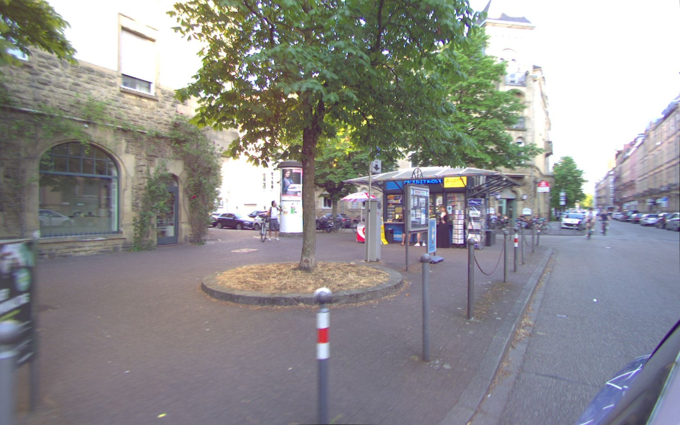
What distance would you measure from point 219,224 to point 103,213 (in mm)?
14889

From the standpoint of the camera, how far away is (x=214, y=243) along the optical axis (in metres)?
14.2

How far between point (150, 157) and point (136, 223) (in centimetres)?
230

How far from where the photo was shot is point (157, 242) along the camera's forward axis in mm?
12962

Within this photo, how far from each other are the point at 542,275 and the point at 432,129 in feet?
13.7

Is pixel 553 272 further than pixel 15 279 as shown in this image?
Yes

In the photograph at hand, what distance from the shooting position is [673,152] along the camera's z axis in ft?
177

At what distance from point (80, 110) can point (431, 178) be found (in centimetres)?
1212

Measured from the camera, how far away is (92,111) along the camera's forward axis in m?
11.0

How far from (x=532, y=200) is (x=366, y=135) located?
27.3 meters

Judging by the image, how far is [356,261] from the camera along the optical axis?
9790 millimetres

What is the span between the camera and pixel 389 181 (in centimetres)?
1533

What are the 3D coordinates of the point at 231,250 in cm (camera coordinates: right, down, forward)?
(-362, 140, 1218)

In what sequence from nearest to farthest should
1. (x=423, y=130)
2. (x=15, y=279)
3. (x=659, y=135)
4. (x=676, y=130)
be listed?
(x=423, y=130), (x=15, y=279), (x=676, y=130), (x=659, y=135)

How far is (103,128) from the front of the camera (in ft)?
35.4

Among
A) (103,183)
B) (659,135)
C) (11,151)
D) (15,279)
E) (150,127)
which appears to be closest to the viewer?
(15,279)

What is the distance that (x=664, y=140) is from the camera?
5771 centimetres

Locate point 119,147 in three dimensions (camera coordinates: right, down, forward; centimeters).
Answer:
(-724, -198, 1177)

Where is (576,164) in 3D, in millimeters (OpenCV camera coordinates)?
(41382, -7245, 60411)

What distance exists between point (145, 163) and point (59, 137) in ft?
8.37

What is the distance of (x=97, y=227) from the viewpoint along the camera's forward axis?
44.4ft

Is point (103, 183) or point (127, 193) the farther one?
point (103, 183)
